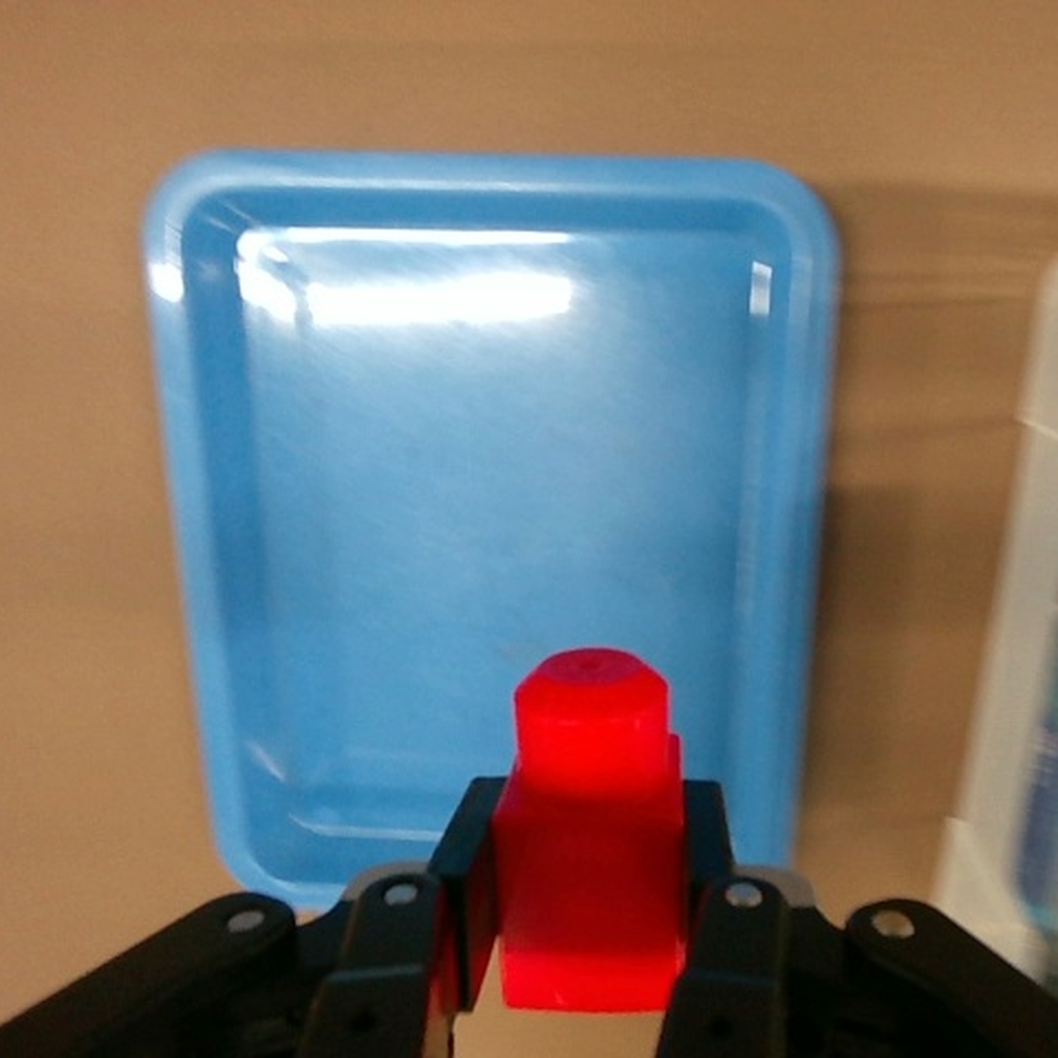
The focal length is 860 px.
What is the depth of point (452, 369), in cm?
35.8
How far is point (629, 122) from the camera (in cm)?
33.0
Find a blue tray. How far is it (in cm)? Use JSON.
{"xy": [494, 406], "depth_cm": 36.1}
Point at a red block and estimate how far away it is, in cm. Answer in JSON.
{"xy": [587, 825], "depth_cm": 13.8}
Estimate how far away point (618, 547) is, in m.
0.38
